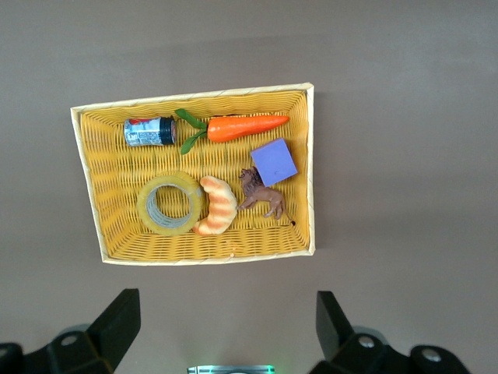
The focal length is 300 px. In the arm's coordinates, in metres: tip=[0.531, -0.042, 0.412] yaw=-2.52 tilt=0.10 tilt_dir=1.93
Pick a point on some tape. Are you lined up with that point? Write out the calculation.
Tape: pixel (163, 225)
Where the gripper would land: (248, 176)
Error right in the picture: about -0.155 m
Error up in the picture: about -0.087 m
Picture right, in the arm's axes = (cos(yaw), sin(yaw)) = (cos(-2.52), sin(-2.52)) = (-0.813, -0.582)
Picture up, in the arm's axes = (-sin(yaw), cos(yaw)) = (0.582, -0.813)
Move = error right * picture right + error up * picture up = -0.155 * (-0.813, -0.582) + (-0.087) * (0.582, -0.813) = (0.075, 0.161) m
New position = tip + move = (0.531, -0.042) + (0.075, 0.161) = (0.606, 0.119) m
Distance to move = sqrt(0.075^2 + 0.161^2) = 0.178 m
Lined up (within 0.02 m)? 0.178 >= 0.02, so no
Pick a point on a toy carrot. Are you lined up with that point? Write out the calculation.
Toy carrot: pixel (223, 128)
Where the gripper would land: (248, 176)
Error right in the picture: about -0.041 m
Error up in the picture: about 0.084 m
Picture right, in the arm's axes = (cos(yaw), sin(yaw)) = (cos(-2.52), sin(-2.52)) = (-0.813, -0.582)
Picture up, in the arm's axes = (-sin(yaw), cos(yaw)) = (0.582, -0.813)
Move = error right * picture right + error up * picture up = -0.041 * (-0.813, -0.582) + 0.084 * (0.582, -0.813) = (0.082, -0.044) m
New position = tip + move = (0.531, -0.042) + (0.082, -0.044) = (0.613, -0.086) m
Distance to move = sqrt(0.082^2 + (-0.044)^2) = 0.093 m
Lined up (within 0.02 m)? 0.093 >= 0.02, so no
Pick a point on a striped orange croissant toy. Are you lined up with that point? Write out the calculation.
Striped orange croissant toy: pixel (222, 214)
Where the gripper would land: (248, 176)
Error right in the picture: about -0.048 m
Error up in the picture: about -0.069 m
Picture right, in the arm's axes = (cos(yaw), sin(yaw)) = (cos(-2.52), sin(-2.52)) = (-0.813, -0.582)
Picture up, in the arm's axes = (-sin(yaw), cos(yaw)) = (0.582, -0.813)
Move = error right * picture right + error up * picture up = -0.048 * (-0.813, -0.582) + (-0.069) * (0.582, -0.813) = (-0.001, 0.084) m
New position = tip + move = (0.531, -0.042) + (-0.001, 0.084) = (0.530, 0.042) m
Distance to move = sqrt((-0.001)^2 + 0.084^2) = 0.084 m
Lined up (within 0.02 m)? 0.084 >= 0.02, so no
